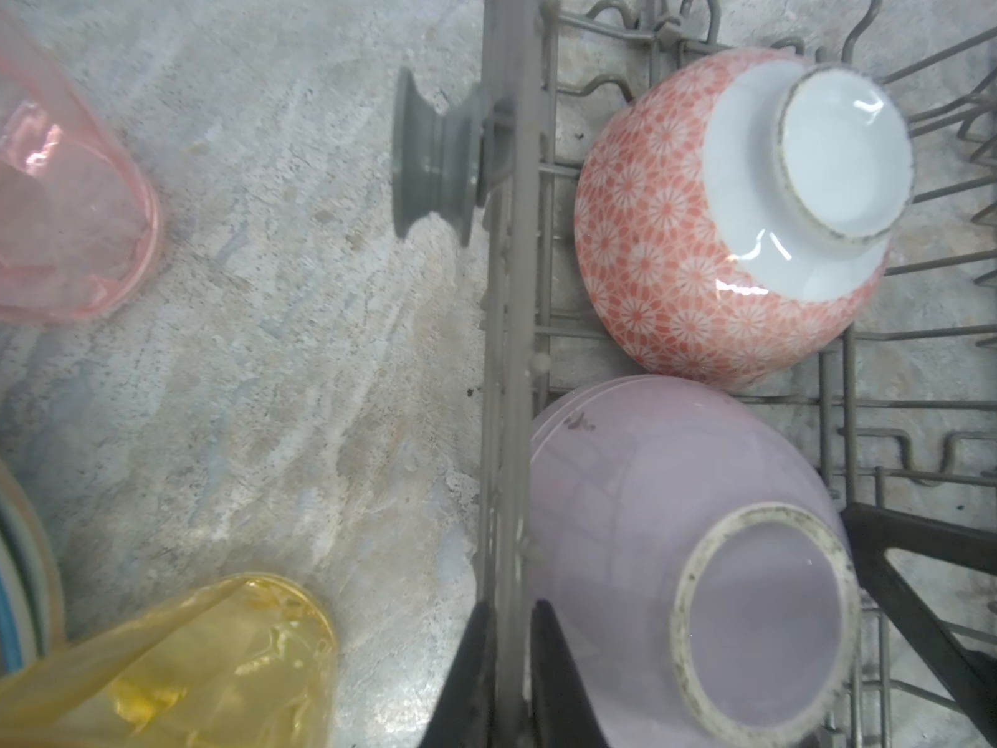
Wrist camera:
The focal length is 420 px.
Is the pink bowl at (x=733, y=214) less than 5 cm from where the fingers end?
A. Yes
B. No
B. No
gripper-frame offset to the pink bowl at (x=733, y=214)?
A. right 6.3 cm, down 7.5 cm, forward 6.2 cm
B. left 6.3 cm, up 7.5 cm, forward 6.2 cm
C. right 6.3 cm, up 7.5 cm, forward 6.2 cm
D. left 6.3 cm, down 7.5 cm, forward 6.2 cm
C. right 6.3 cm, up 7.5 cm, forward 6.2 cm
